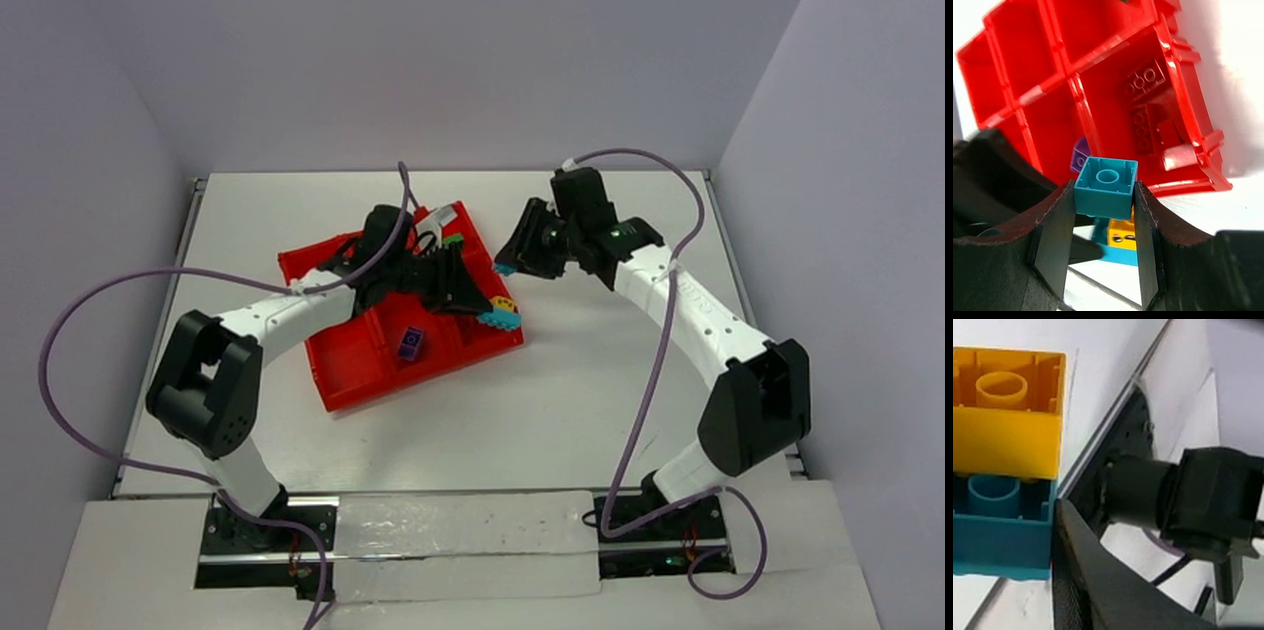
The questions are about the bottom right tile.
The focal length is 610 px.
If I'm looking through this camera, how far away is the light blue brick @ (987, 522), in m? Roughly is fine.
0.13 m
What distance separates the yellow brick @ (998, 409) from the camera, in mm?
135 mm
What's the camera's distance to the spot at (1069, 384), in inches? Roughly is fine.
19 in
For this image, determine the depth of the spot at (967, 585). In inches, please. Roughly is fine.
16 in
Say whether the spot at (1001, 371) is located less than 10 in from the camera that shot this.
Yes
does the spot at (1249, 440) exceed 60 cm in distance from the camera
Yes
